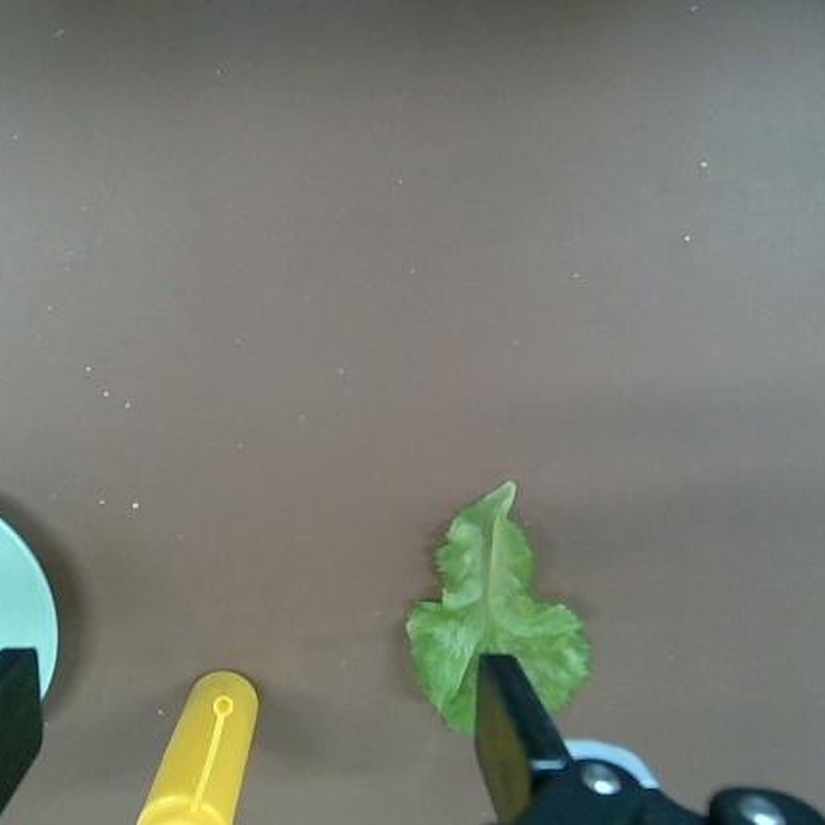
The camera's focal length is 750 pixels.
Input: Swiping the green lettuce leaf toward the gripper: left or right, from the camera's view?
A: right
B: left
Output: B
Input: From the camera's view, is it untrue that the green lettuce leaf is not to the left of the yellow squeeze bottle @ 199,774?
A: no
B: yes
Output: A
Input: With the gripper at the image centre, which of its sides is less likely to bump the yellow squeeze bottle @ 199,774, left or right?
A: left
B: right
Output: B
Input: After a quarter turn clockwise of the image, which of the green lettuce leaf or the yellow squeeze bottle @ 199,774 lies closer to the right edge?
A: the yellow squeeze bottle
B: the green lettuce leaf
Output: B
